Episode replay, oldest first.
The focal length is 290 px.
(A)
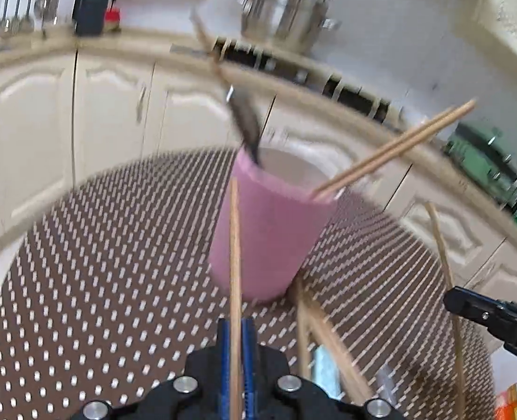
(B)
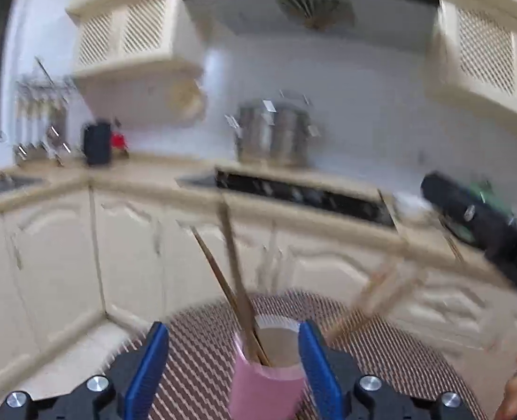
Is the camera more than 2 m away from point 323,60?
no

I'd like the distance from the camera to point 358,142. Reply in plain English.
The distance between the lens and point 358,142 is 1.269 m.

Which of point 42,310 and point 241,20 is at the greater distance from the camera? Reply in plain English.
Of the two, point 42,310 and point 241,20, the farther is point 241,20.

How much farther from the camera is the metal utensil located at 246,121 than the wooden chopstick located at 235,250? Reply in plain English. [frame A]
How much farther the metal utensil located at 246,121 is than the wooden chopstick located at 235,250 from the camera: 0.059 m.

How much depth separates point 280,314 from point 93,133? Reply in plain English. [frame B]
The range offset of point 93,133 beyond point 280,314 is 0.721 m.

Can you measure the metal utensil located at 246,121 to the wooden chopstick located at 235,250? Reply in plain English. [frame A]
The distance from the metal utensil located at 246,121 to the wooden chopstick located at 235,250 is 0.104 m.

